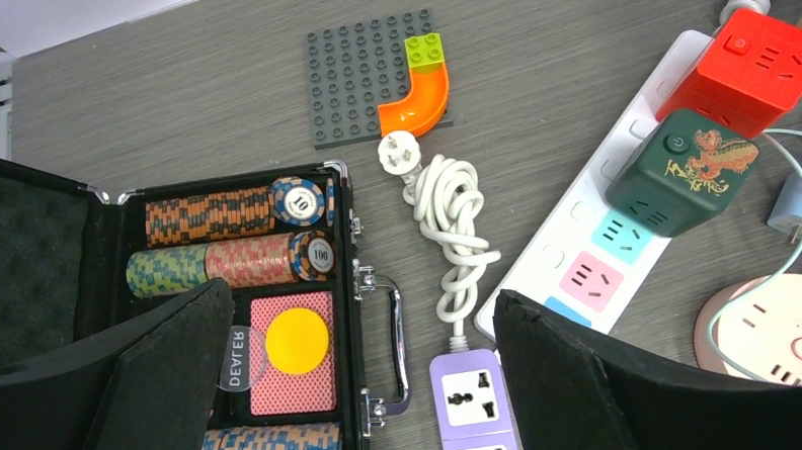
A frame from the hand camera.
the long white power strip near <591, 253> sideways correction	Right: 6.4 inches.
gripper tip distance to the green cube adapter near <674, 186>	8.9 inches.
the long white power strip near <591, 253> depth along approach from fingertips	4.5 inches.
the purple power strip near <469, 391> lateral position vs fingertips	Right: 2.8 inches.
